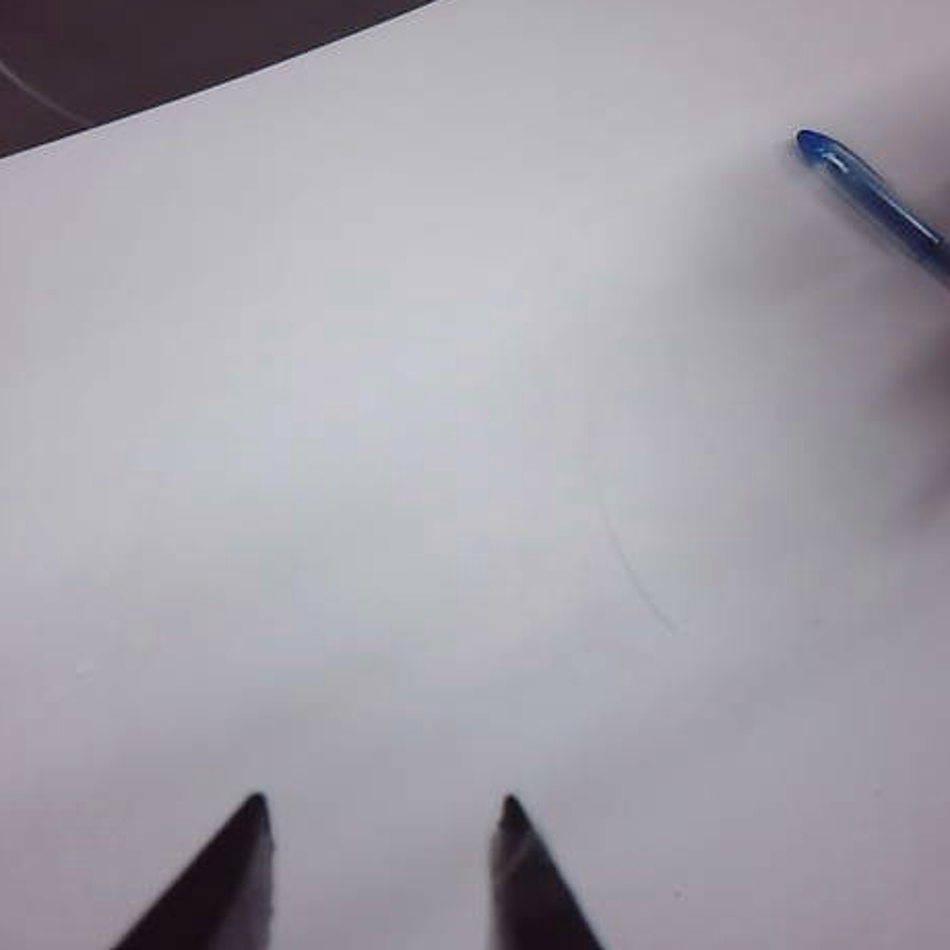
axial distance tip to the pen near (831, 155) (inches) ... 11.8
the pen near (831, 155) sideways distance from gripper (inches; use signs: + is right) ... +5.5
